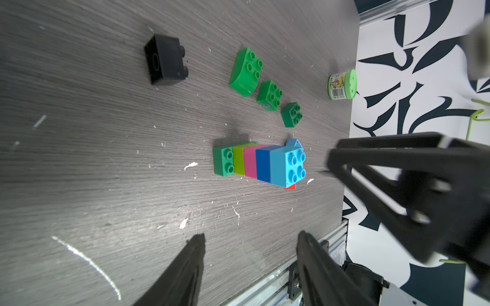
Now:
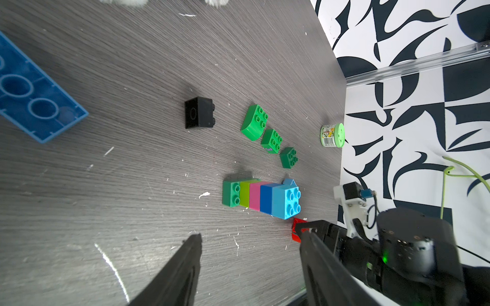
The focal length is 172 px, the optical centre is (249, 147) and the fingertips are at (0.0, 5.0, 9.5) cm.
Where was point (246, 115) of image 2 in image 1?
[235, 64]
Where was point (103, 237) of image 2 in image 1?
[62, 227]
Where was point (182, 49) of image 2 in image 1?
out of view
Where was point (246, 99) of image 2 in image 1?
[233, 42]
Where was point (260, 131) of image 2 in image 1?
[254, 84]
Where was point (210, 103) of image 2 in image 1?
[177, 45]
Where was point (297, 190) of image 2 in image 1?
[301, 151]
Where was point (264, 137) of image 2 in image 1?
[259, 92]
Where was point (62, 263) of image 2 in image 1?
[9, 263]
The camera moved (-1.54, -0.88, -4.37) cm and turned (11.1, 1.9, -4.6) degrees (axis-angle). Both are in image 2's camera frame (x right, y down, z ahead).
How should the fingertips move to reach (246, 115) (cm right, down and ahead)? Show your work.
In image 1: (235, 64)
Lens distortion: small, but non-square pixels can throw off triangulation
Depth by eye ≈ 28.4 cm
Right of the camera ≈ -0.4 cm
Down from the camera ≈ -4.9 cm
From the fingertips = (right, down, depth) - fingertips = (-0.4, -4.9, 28.4) - (0.0, 5.0, 9.5) = (-0.4, -9.9, 18.9) cm
Would the fingertips close on that exact spot? no
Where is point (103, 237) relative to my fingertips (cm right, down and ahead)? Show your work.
In image 1: (62, 227)
Lens distortion: small
With the camera's turn undone = (62, 227) rotated by (-11.1, -1.9, 4.6) degrees = (18, 258)
Shift in x = 18 - 103 = -85 px
Pixels from centre = 18 - 249 = -231 px
Depth = (focal length × move right - pixels from centre × move ahead) / shift = (172 × (-1.54) - (-231) × (-4.37)) / (-85) = (-264.88 - 1009.47) / (-85) = -1274.35 / (-85) = 15.0 cm
Right of the camera ≈ -12.8 cm
Down from the camera ≈ 7.4 cm
From the fingertips = (right, down, depth) - fingertips = (-12.8, 7.4, 15.0) - (0.0, 5.0, 9.5) = (-12.8, 2.4, 5.5) cm
Would the fingertips close on that exact spot? no
